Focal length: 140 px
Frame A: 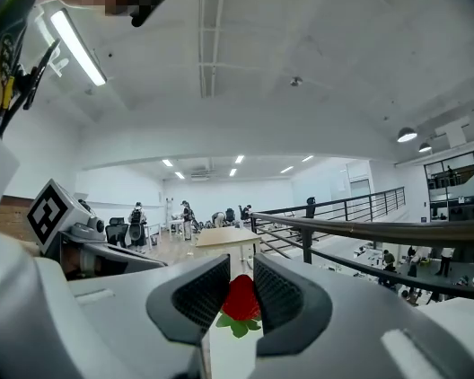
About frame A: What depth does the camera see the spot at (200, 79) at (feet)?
7ft
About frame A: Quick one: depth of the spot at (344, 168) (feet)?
16ft
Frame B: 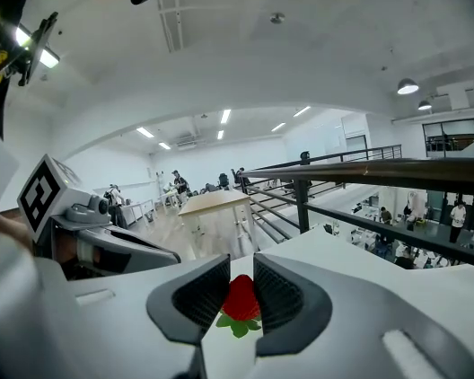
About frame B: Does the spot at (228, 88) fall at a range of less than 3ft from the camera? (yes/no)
no
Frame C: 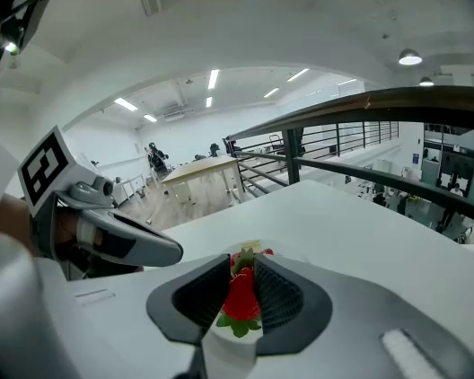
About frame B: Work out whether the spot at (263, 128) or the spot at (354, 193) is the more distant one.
the spot at (263, 128)
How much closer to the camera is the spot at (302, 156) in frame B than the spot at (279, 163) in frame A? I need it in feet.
9ft
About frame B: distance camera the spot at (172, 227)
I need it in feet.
11ft
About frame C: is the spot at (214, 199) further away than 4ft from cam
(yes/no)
yes
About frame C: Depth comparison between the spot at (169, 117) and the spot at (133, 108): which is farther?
the spot at (169, 117)
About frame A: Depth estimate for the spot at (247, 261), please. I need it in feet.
8ft
